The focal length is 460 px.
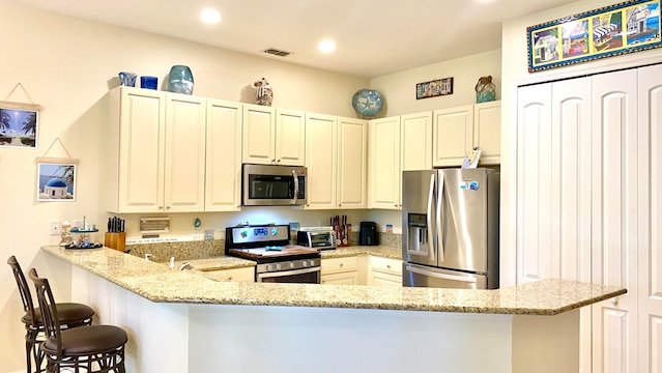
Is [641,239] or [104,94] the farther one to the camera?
[104,94]

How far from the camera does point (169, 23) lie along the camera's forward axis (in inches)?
149

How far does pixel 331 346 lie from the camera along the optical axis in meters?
1.98

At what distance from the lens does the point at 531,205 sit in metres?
3.39

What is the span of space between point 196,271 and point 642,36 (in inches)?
131

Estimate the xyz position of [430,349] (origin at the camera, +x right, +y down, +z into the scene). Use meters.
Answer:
(0.41, 0.68, 1.92)

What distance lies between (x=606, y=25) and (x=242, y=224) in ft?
11.1

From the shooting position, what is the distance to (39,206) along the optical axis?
3.56 meters

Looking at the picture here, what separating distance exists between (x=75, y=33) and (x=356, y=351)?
3.35 m

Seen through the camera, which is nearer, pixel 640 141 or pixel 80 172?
pixel 640 141

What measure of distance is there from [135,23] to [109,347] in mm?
2651

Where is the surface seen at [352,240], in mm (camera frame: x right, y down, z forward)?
(254, 636, 5430)

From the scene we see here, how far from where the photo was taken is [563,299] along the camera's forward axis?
1.90 metres

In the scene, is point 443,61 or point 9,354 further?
point 443,61

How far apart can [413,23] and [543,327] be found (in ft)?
8.45

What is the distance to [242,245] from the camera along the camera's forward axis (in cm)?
450

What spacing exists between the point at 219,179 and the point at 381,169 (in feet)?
5.94

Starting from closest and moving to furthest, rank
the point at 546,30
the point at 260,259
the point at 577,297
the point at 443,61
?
the point at 577,297
the point at 546,30
the point at 260,259
the point at 443,61

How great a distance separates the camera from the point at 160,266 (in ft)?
8.92

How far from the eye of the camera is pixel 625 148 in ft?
9.59

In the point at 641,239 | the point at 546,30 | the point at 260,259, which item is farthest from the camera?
the point at 260,259

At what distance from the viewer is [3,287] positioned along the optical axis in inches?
134

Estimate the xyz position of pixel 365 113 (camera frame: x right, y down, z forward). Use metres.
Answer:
(0.40, -0.85, 5.41)
